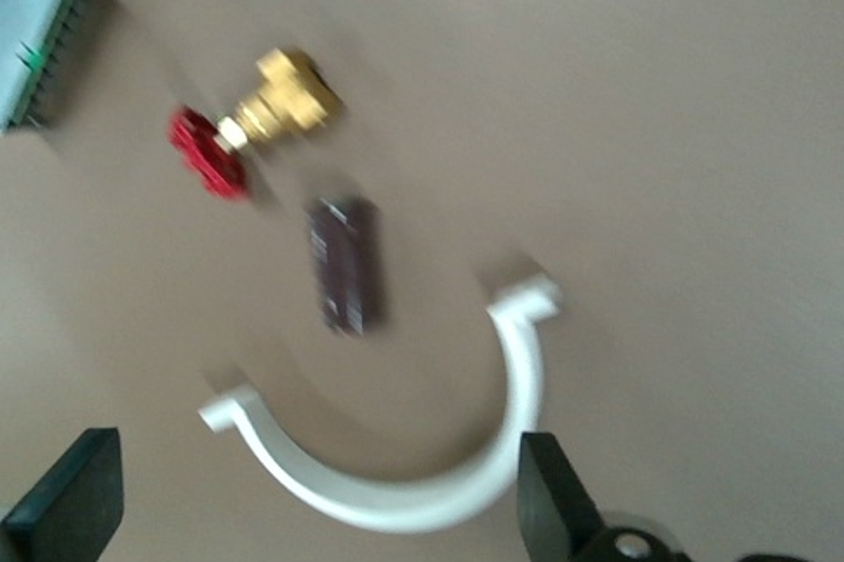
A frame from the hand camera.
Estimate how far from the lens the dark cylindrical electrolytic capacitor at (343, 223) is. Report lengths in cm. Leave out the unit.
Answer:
31.7
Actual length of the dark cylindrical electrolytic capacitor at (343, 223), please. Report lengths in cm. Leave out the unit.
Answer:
6.4
